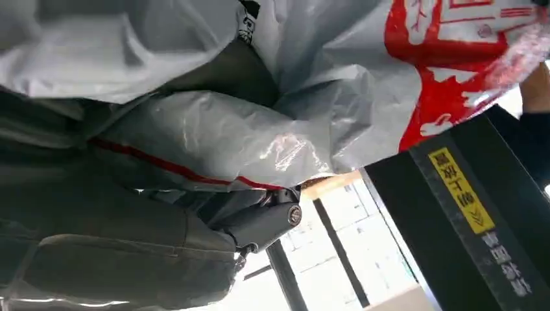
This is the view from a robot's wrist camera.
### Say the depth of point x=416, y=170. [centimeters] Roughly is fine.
31 cm

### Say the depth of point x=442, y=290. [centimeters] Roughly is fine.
29 cm

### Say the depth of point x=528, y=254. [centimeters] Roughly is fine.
28 cm

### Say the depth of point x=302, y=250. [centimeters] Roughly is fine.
262 cm

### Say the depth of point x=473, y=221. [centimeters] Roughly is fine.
29 cm

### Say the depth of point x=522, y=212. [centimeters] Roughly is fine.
28 cm

